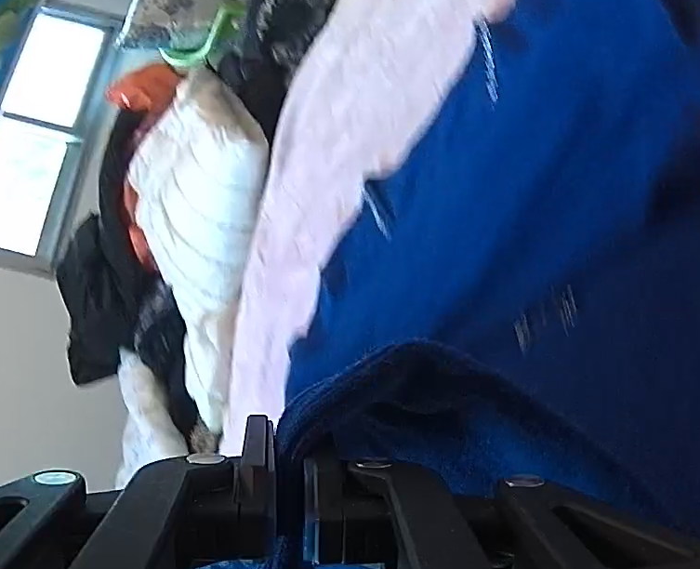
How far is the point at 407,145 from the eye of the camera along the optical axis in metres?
0.492

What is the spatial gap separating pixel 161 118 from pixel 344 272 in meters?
0.638

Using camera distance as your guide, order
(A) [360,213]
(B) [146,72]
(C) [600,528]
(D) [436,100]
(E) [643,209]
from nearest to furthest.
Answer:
(C) [600,528]
(E) [643,209]
(D) [436,100]
(A) [360,213]
(B) [146,72]

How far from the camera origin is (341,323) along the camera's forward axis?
51.8cm

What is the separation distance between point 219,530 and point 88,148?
2.481 m

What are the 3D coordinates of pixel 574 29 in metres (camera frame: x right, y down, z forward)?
(0.111, -0.122, 0.309)

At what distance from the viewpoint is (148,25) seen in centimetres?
218.7

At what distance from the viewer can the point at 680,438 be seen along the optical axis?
217 millimetres

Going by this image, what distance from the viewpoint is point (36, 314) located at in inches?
83.91

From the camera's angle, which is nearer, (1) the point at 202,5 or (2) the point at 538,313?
(2) the point at 538,313

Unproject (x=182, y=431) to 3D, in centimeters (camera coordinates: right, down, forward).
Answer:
(-28.1, 25.1, 114.0)

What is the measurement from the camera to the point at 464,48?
44.2cm

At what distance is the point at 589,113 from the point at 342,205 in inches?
13.16

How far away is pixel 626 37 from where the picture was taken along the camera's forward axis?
0.273 meters

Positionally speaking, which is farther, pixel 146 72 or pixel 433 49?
pixel 146 72

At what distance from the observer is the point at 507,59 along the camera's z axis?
376 millimetres

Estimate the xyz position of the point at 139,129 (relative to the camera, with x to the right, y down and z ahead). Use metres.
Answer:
(-0.355, -0.264, 1.129)

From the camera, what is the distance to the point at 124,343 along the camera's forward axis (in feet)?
4.192

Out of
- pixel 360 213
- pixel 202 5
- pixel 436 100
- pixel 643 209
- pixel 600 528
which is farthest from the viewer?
pixel 202 5

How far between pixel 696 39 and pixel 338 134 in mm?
452

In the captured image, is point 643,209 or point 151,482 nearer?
point 151,482

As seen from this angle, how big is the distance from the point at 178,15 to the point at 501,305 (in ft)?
7.147

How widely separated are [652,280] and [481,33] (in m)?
0.227
